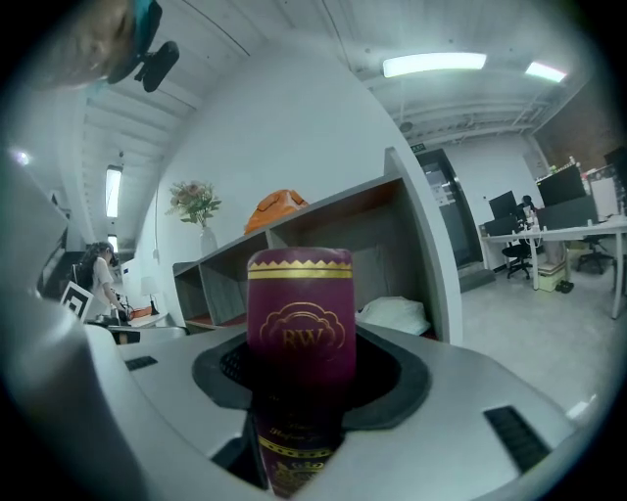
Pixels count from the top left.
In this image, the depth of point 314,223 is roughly 32.9 cm.
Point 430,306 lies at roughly 21.0 cm from the camera.
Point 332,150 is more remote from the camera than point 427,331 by 15.3 cm.
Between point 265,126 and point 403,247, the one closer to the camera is point 403,247.
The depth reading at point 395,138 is 29.5 cm.
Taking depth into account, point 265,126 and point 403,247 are 63.5 cm apart.
